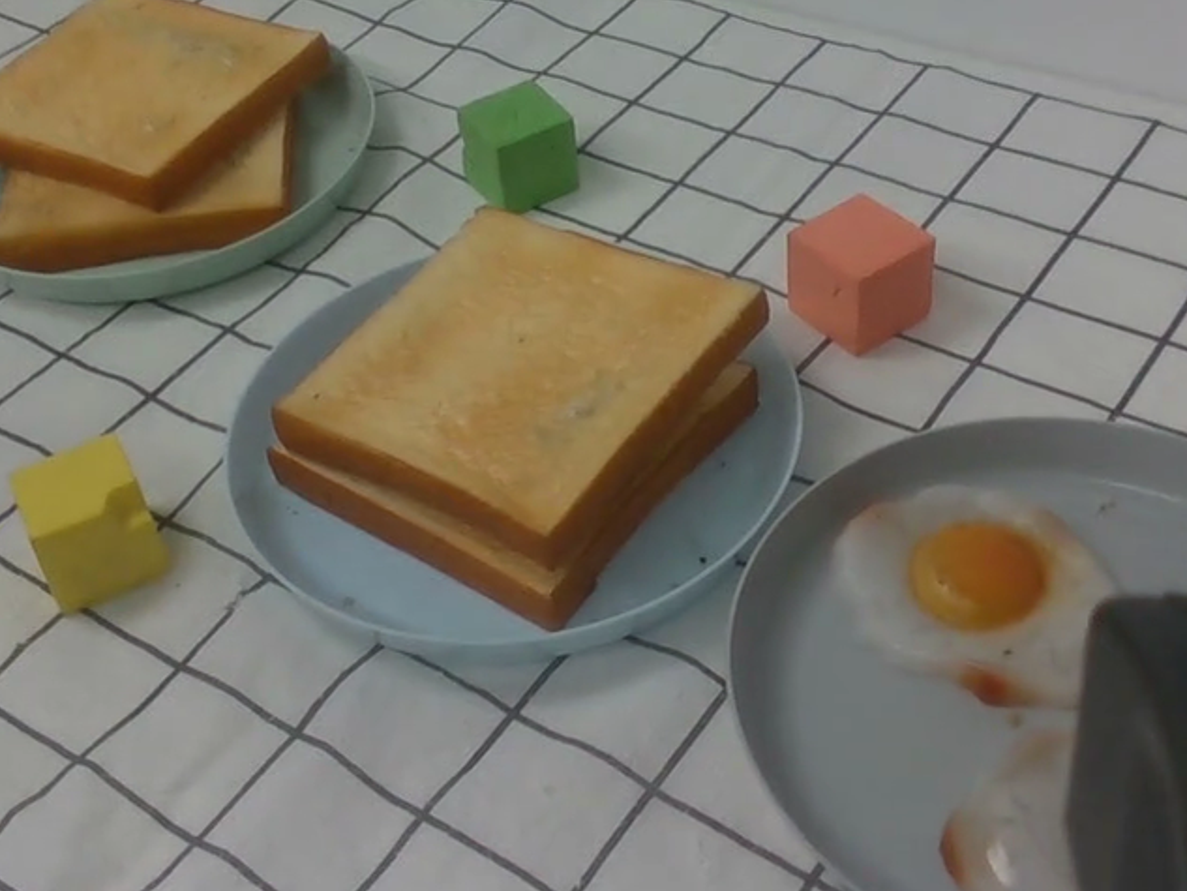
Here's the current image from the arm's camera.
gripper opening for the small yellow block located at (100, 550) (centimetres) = 3.6
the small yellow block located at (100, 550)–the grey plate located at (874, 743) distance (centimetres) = 23.6
